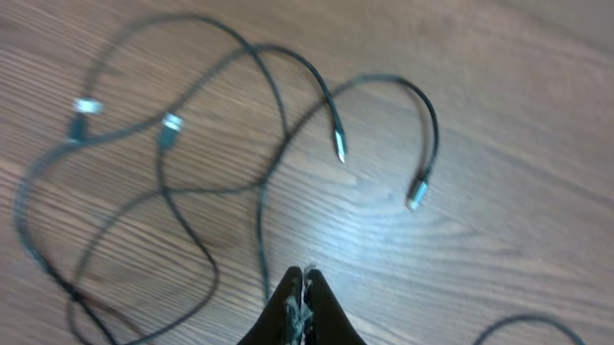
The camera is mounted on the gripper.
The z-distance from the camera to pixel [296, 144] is 31.0 centimeters.
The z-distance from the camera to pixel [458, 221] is 31.3 centimeters.
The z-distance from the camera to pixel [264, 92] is 31.4 centimeters.
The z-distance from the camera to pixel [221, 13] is 32.1 centimeters.
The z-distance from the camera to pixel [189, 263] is 28.7 centimeters.
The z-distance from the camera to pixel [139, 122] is 30.0 centimeters.
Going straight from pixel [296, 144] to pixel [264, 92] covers 6.2 centimeters.
